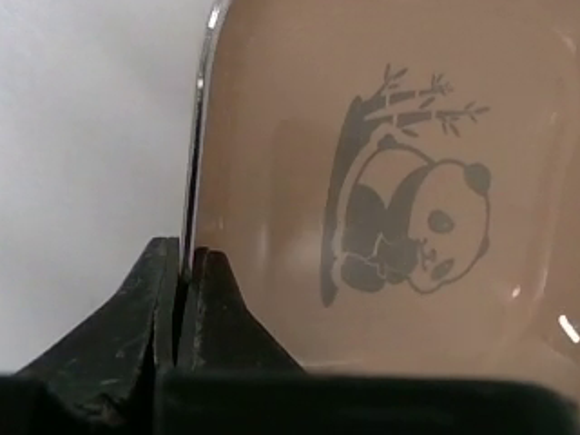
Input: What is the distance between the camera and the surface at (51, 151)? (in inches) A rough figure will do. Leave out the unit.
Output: 9
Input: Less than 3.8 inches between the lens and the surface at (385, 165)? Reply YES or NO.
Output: NO
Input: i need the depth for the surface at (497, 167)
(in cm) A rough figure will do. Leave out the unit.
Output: 19
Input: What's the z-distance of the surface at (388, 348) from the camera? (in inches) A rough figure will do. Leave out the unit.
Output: 7
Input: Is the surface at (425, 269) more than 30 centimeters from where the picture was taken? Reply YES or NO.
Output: NO
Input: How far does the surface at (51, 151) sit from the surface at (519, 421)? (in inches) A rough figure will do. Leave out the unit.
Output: 8
